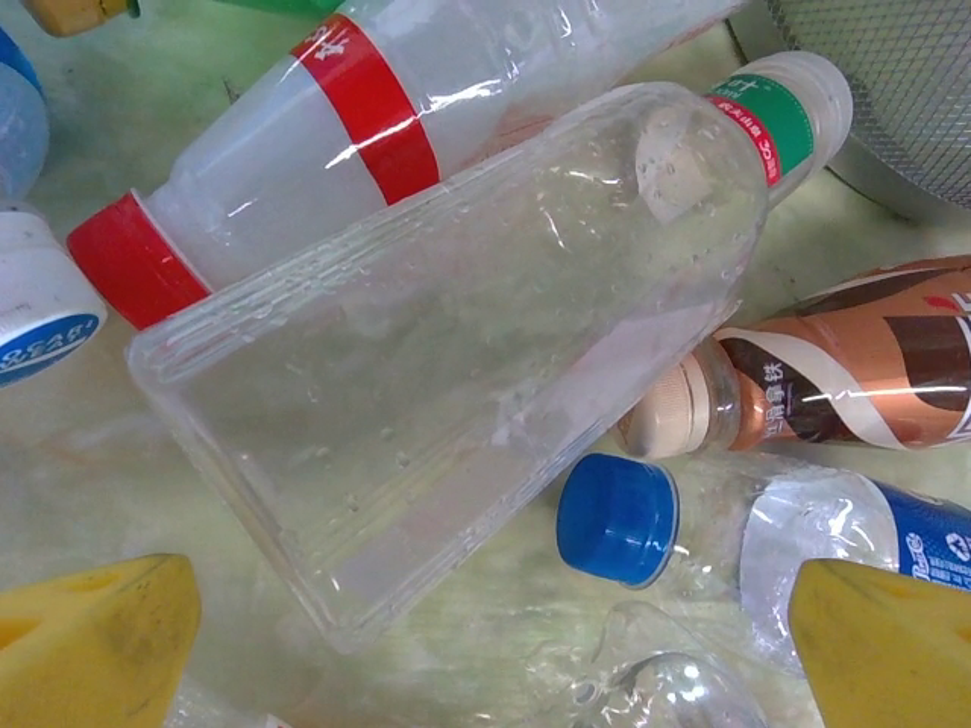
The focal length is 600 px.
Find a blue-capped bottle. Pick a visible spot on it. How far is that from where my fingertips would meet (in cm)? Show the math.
Where the fingertips would meet: at (492, 549), depth ≈ 9.5 cm
Blue-capped bottle: at (722, 534), depth ≈ 14.6 cm
Forward = object depth − fingertip depth = 14.6 − 9.5 = 5.1 cm
Right of the fingertips ≈ 5.8 cm
Down from the fingertips ≈ 1.2 cm
Total distance = √(forward² + right² + down²) = √(5.1² + 5.8² + 1.2²) = 7.8 cm
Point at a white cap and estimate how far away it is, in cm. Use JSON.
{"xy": [52, 310], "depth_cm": 10.3}
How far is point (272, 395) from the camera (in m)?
0.082
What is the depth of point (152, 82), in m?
0.152
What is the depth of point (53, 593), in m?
0.075
